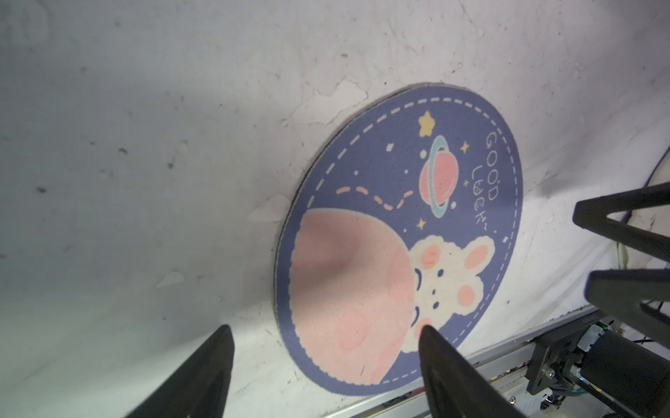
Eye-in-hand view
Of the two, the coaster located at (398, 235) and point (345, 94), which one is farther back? The coaster located at (398, 235) is further away.
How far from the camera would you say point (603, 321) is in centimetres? That's 31.8 cm.
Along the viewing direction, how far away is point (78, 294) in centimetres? Looks like 8.2 cm.
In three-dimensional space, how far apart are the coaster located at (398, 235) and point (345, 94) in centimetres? approx 7.6 cm
